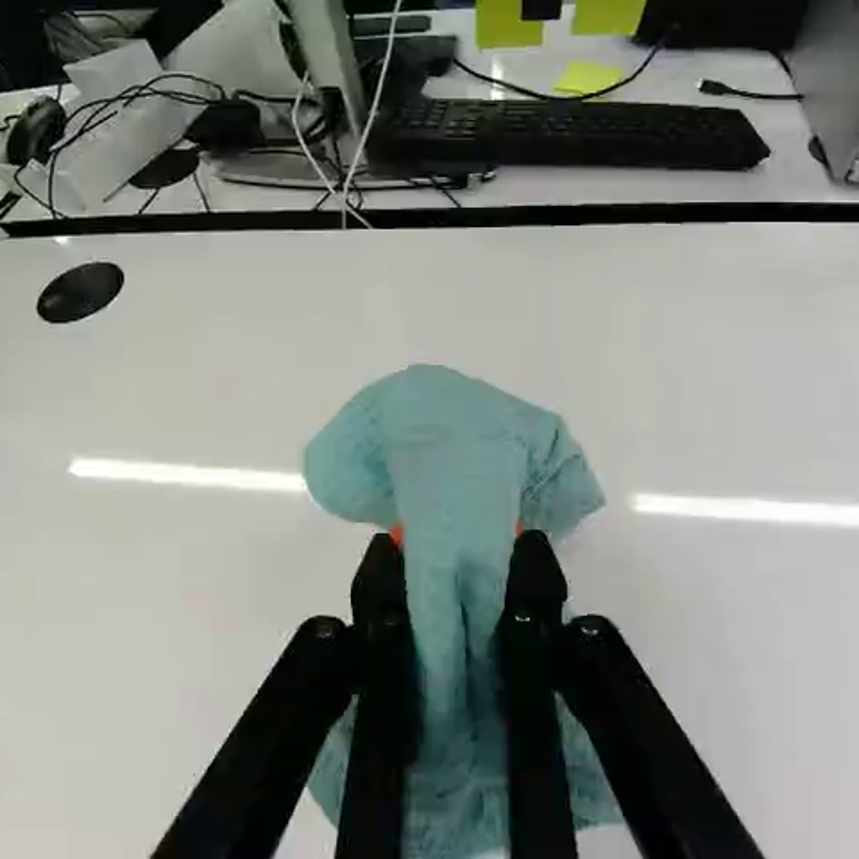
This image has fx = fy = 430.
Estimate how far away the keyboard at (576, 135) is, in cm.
46.9
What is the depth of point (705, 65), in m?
0.59
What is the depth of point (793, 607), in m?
0.25
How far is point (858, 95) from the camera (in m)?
0.41
